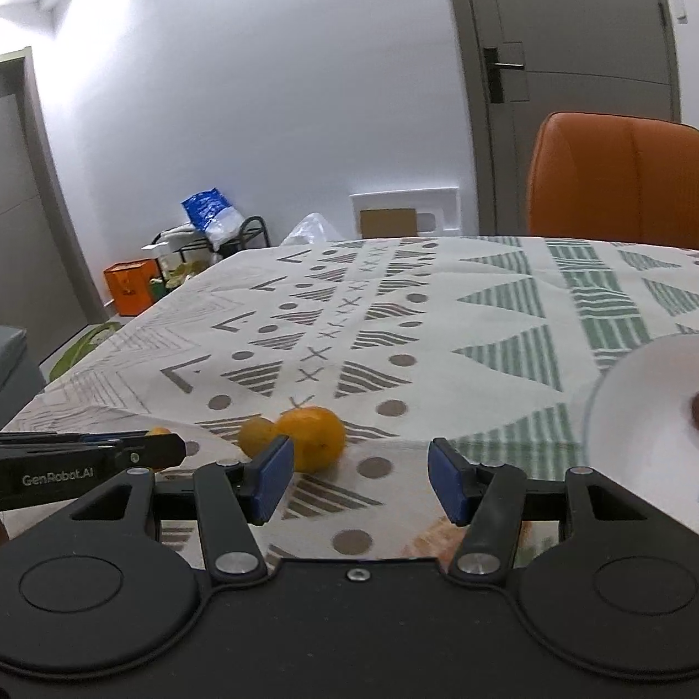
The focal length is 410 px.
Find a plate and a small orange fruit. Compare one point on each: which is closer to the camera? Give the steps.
Plate: pixel (639, 436), depth ≈ 17.3 cm
Small orange fruit: pixel (318, 433), depth ≈ 20.6 cm
Compare the depths: 17.3 < 20.6
Closer to the camera: plate
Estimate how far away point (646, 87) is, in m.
1.05
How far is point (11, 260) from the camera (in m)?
1.83
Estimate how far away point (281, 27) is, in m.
1.36
